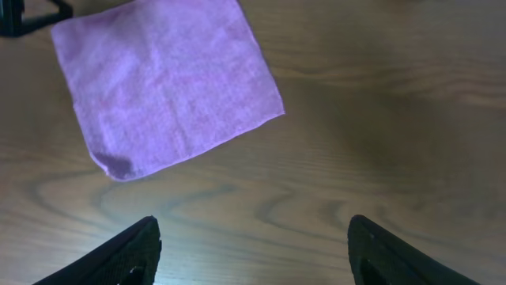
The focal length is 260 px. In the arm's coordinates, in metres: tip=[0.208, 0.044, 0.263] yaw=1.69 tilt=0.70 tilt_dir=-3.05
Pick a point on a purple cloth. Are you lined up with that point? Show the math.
Purple cloth: at (171, 81)
Spot straight below the gripper: (246, 218)
Offset right in the picture ~ -0.121 m
Offset up in the picture ~ 0.203 m
Picture right, in the arm's axes = (cos(yaw), sin(yaw)) = (cos(1.69), sin(1.69)) = (-0.119, 0.993)
Picture up, in the arm's axes = (-sin(yaw), cos(yaw)) = (-0.993, -0.119)
Move = offset right * picture right + offset up * picture up = -0.121 * (-0.119, 0.993) + 0.203 * (-0.993, -0.119) = (-0.187, -0.144) m
Goal = tip + move = (0.208, 0.044) + (-0.187, -0.144) = (0.021, -0.100) m
Length of the move = sqrt((-0.187)**2 + (-0.144)**2) = 0.236 m
Lined up (within 0.02 m)? 0.236 >= 0.02, so no
